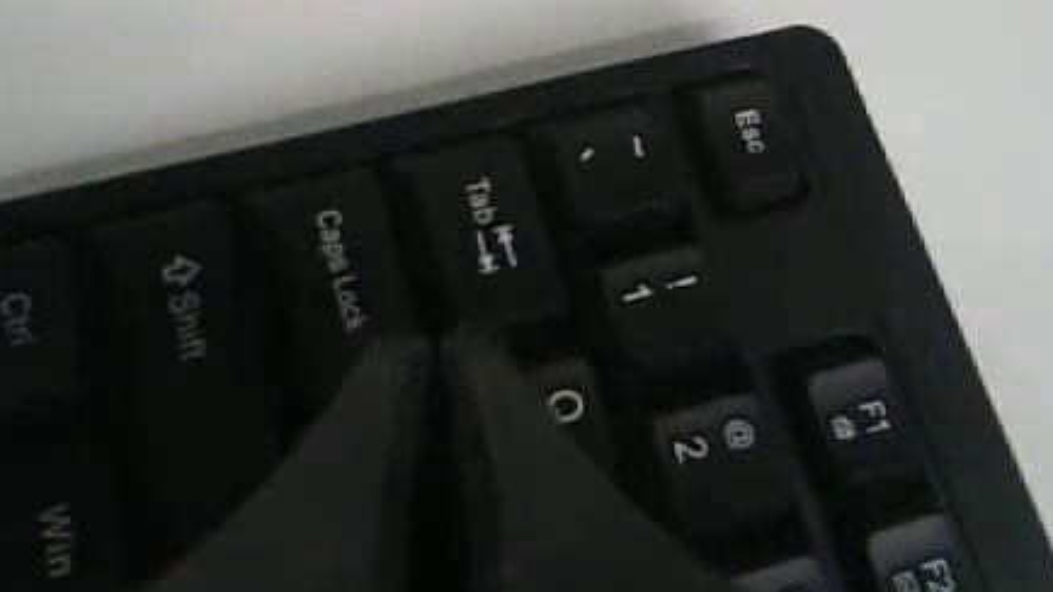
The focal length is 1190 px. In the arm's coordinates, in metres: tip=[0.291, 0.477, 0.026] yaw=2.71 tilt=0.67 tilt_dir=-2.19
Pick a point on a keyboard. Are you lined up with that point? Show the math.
Keyboard: pixel (251, 287)
Going straight down, the gripper lands at: (385, 484)
Gap right in the image: about -0.018 m
Gap up in the image: about 0.023 m
Image right, in the arm's axes = (cos(yaw), sin(yaw)) = (cos(2.71), sin(2.71)) = (-0.908, 0.418)
Image up, in the arm's axes = (-sin(yaw), cos(yaw)) = (-0.418, -0.908)
Move = gap right * image right + gap up * image up = -0.018 * (-0.908, 0.418) + 0.023 * (-0.418, -0.908) = (0.007, -0.028) m
Goal = tip + move = (0.291, 0.477) + (0.007, -0.028) = (0.298, 0.449) m
Length of the move = sqrt(0.007^2 + (-0.028)^2) = 0.029 m
Lined up (within 0.02 m)? 0.029 >= 0.02, so no
